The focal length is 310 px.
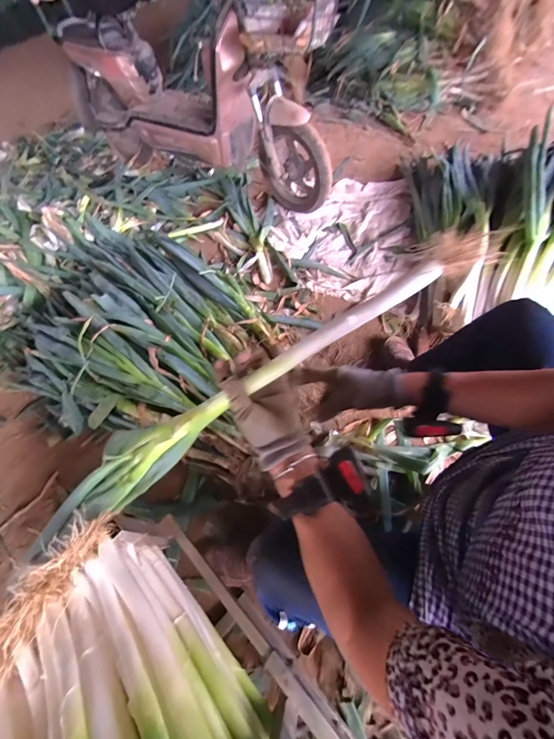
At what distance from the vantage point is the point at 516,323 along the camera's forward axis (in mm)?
565

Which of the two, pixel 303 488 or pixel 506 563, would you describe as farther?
pixel 303 488

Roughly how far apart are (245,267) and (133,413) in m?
0.706

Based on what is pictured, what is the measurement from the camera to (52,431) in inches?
36.77

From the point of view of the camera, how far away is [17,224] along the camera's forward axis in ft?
3.976

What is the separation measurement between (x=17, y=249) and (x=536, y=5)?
2.662m

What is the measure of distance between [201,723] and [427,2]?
8.939 feet

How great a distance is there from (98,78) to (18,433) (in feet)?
4.975

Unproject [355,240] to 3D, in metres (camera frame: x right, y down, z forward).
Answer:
(0.320, -0.527, 1.256)

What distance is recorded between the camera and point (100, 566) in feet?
1.527

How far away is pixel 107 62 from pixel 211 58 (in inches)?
21.26

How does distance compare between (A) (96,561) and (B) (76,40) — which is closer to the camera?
(A) (96,561)

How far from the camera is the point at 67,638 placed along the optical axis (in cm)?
42.2

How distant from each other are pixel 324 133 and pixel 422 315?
53.62 inches

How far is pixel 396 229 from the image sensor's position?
124.8 centimetres

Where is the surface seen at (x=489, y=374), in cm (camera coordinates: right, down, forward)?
(27.8, 0.6, 40.3)

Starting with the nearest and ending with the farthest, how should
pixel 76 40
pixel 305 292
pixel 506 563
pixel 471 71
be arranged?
1. pixel 506 563
2. pixel 305 292
3. pixel 76 40
4. pixel 471 71

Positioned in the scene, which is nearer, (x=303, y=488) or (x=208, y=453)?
(x=303, y=488)

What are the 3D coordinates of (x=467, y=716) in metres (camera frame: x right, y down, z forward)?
(0.111, 0.202, 0.179)

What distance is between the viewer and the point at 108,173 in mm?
1671

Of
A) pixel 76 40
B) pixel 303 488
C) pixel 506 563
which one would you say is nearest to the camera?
pixel 506 563

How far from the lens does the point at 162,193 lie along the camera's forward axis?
1452mm

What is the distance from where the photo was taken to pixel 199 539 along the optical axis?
2.507 ft
